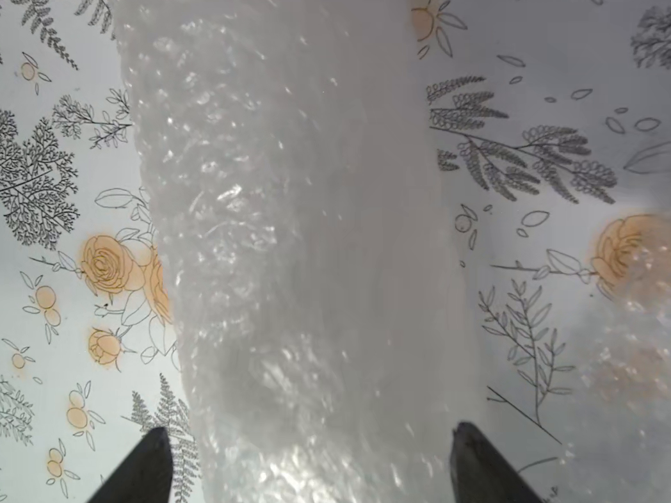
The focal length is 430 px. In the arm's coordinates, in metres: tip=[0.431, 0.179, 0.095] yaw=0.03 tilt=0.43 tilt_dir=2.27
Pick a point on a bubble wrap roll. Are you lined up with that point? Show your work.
Bubble wrap roll: pixel (294, 423)
Spot straight below the gripper: (365, 314)
Offset right in the picture ~ -0.005 m
Offset up in the picture ~ 0.002 m
Picture right, in the arm's axes = (cos(yaw), sin(yaw)) = (cos(0.03), sin(0.03)) = (1.000, 0.030)
Picture up, in the arm's axes = (-sin(yaw), cos(yaw)) = (-0.030, 1.000)
Move = offset right * picture right + offset up * picture up = -0.005 * (1.000, 0.030) + 0.002 * (-0.030, 1.000) = (-0.005, 0.002) m
Target = tip + move = (0.431, 0.179) + (-0.005, 0.002) = (0.426, 0.181) m
Distance to move = sqrt((-0.005)**2 + 0.002**2) = 0.005 m
Lined up (within 0.02 m)? 0.005 < 0.02, so yes
